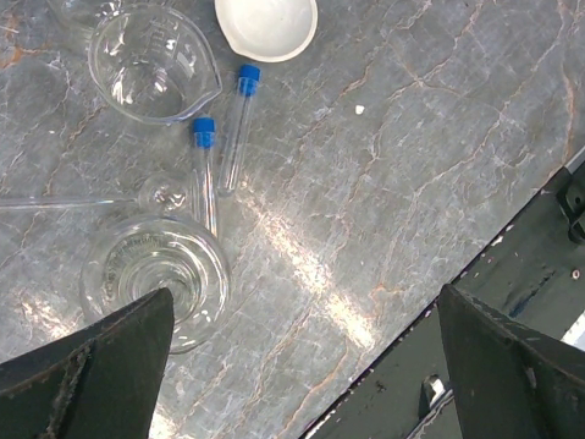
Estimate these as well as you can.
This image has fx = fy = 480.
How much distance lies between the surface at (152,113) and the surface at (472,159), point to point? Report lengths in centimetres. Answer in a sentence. The distance is about 24.2 cm.
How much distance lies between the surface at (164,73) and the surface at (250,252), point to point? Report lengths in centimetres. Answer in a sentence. The distance is about 12.4 cm.
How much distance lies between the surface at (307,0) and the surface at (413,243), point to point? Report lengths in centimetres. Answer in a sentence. The distance is about 18.5 cm.
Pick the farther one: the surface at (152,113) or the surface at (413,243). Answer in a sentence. It would be the surface at (413,243).
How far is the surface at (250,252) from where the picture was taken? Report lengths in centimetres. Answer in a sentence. I'd say 31.9 cm.
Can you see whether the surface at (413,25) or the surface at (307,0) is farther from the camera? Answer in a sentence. The surface at (413,25) lies farther out.
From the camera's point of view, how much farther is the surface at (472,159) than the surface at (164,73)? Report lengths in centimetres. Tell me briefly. Around 7.6 cm deeper.
